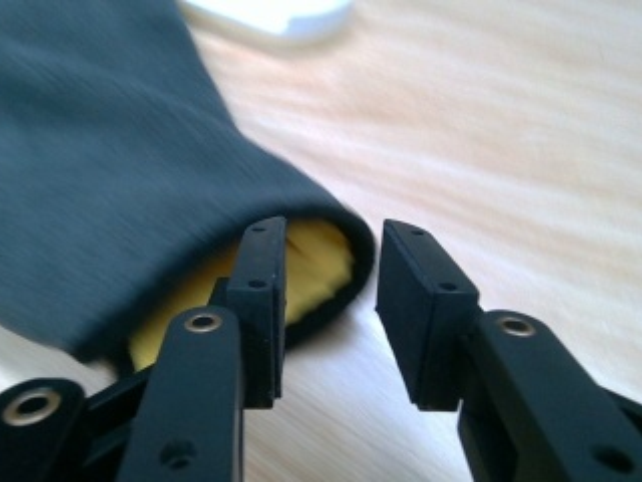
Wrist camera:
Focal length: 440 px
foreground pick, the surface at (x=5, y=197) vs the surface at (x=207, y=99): surface at (x=5, y=197)
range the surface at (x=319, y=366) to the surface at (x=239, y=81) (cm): 16.3
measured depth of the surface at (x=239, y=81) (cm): 23.7
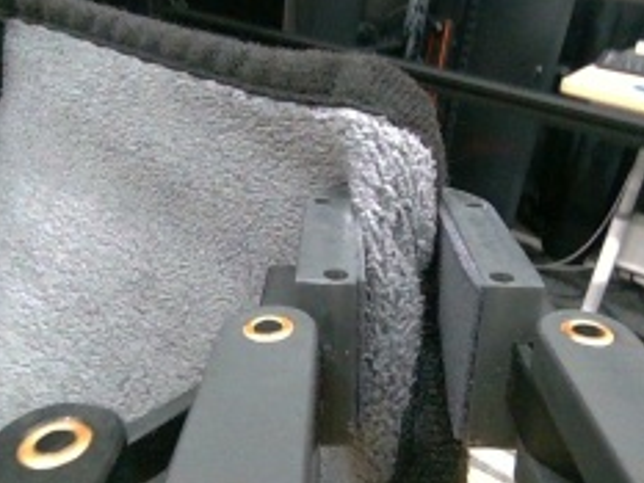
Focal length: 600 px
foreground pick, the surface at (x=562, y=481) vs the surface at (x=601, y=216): surface at (x=562, y=481)
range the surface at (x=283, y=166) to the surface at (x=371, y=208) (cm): 2.7
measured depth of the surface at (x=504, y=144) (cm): 147.7
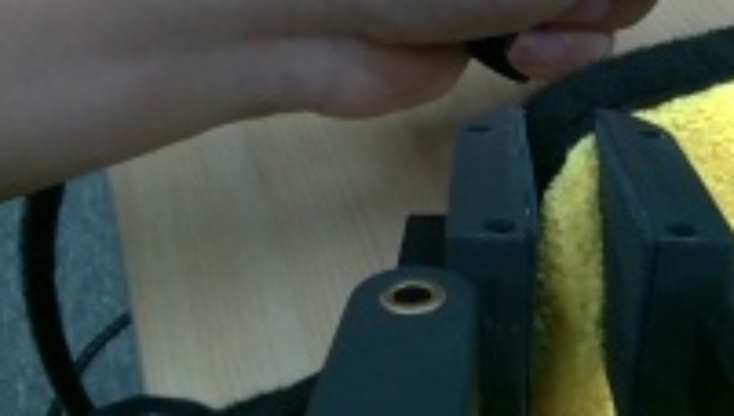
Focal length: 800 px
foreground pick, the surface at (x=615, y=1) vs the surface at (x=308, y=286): surface at (x=615, y=1)
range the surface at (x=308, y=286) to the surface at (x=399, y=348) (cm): 15.9
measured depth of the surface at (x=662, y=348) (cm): 7.9
